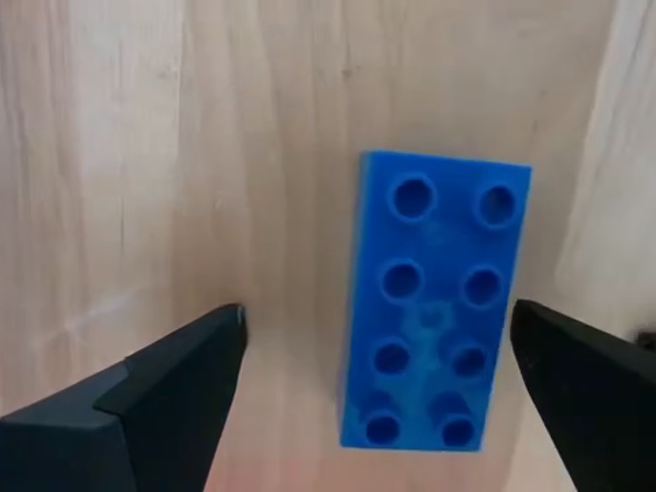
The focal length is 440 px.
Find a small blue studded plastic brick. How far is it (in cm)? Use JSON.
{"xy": [443, 204], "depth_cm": 8.4}
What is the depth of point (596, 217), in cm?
10.6
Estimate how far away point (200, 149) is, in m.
0.097
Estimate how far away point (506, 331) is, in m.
0.111
